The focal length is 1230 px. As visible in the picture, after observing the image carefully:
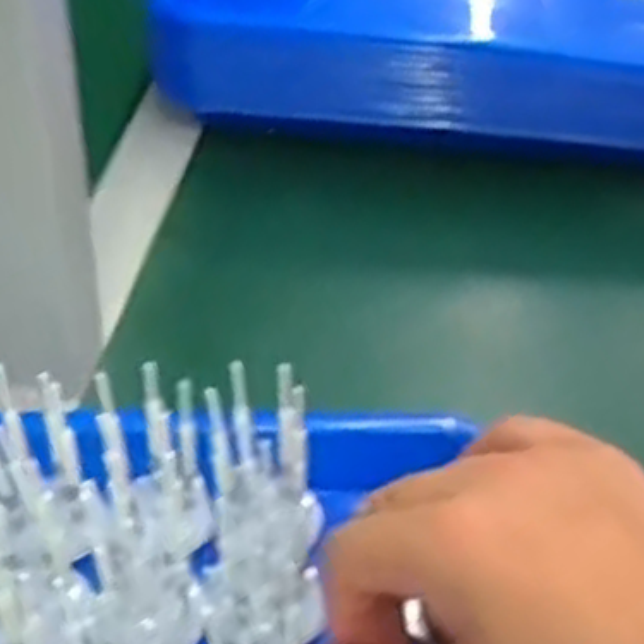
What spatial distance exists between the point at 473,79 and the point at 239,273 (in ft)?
0.543

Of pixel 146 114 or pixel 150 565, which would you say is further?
pixel 146 114

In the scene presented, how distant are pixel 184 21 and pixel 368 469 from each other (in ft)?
0.935

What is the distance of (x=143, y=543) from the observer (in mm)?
423

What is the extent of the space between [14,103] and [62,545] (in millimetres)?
152

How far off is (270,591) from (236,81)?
1.068 feet

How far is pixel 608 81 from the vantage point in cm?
63.5

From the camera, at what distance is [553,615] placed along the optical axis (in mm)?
339

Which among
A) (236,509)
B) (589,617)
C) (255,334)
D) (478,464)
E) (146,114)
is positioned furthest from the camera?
(146,114)

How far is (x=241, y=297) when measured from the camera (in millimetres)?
612

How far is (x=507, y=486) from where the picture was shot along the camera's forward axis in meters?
0.349

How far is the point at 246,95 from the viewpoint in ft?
2.161

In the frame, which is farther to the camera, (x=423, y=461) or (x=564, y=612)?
(x=423, y=461)

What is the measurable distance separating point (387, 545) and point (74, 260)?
190mm

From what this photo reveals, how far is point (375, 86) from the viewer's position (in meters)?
0.662

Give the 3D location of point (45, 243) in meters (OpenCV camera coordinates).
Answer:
(-0.104, -0.030, 0.467)

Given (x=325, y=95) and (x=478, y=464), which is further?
(x=325, y=95)

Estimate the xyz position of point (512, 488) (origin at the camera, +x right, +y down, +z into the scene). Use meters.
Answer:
(0.054, 0.047, 0.348)

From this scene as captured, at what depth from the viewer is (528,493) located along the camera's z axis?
1.134ft

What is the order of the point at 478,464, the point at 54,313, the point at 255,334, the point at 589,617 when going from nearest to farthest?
the point at 589,617 → the point at 478,464 → the point at 54,313 → the point at 255,334

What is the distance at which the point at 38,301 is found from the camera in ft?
1.583

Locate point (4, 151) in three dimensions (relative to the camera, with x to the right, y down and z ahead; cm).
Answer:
(-11.2, -6.0, 44.0)

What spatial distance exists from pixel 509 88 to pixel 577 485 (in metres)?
0.346
